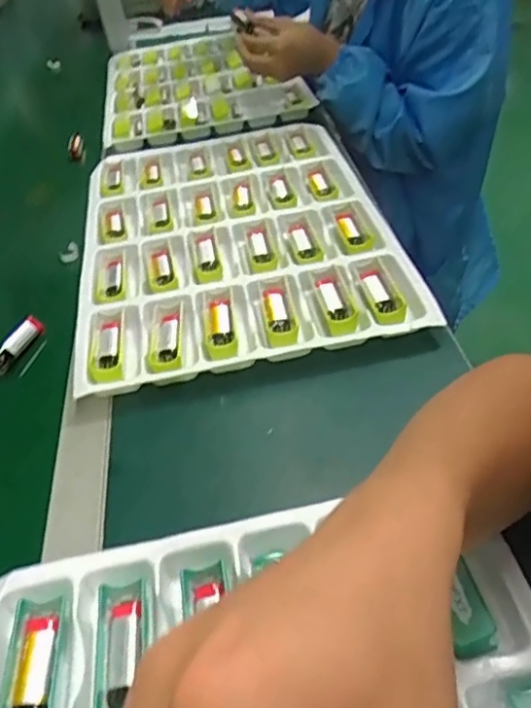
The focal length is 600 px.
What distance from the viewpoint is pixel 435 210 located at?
1.020 metres

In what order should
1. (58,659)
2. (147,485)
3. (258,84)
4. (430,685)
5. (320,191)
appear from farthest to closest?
(258,84) > (320,191) > (147,485) > (58,659) > (430,685)

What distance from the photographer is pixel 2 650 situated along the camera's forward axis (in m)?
0.342

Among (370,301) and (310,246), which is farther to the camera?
(310,246)

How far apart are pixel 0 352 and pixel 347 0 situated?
675mm

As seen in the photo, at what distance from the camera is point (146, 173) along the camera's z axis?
0.773 meters

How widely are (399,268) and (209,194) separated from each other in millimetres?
263

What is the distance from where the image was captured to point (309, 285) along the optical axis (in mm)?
564

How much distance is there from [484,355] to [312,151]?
36.54 inches

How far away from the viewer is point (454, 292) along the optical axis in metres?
1.238

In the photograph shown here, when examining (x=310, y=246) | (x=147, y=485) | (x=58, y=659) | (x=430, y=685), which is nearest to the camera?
(x=430, y=685)

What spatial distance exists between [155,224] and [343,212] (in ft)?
0.678

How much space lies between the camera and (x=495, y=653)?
32.4 cm

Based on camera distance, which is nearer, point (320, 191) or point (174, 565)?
point (174, 565)

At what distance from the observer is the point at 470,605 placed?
1.047 feet

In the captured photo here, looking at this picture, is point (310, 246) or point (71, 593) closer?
point (71, 593)

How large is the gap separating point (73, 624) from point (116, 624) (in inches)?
1.07

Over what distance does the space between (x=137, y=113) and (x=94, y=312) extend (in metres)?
0.459

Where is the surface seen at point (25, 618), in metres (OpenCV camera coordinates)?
(-0.141, 0.156, 0.354)

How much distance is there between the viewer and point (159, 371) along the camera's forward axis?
498 millimetres

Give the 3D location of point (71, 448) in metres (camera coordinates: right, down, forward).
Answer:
(-0.150, 0.073, 0.465)

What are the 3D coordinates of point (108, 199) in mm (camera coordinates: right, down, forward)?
(-183, -180, 705)

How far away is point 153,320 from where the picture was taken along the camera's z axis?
552mm
